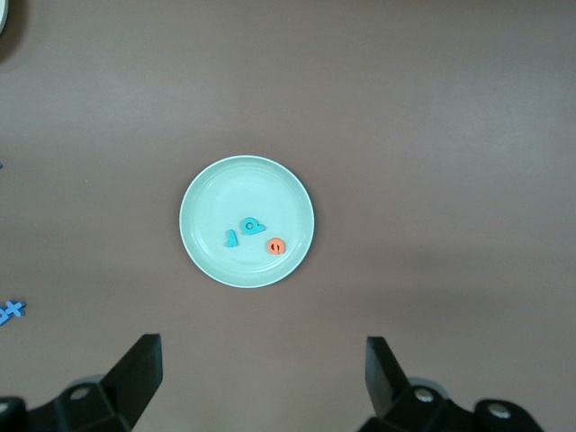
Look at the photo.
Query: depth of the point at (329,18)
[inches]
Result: Roughly 19.4 inches
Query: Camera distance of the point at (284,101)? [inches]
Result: Roughly 20.1 inches
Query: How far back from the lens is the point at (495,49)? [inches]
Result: Roughly 19.8 inches
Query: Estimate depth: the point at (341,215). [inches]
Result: Roughly 21.1 inches
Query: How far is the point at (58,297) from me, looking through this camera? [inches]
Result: Roughly 21.9 inches
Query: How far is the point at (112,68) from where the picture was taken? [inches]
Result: Roughly 19.8 inches
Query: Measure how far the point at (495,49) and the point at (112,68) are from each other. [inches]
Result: Roughly 22.0 inches
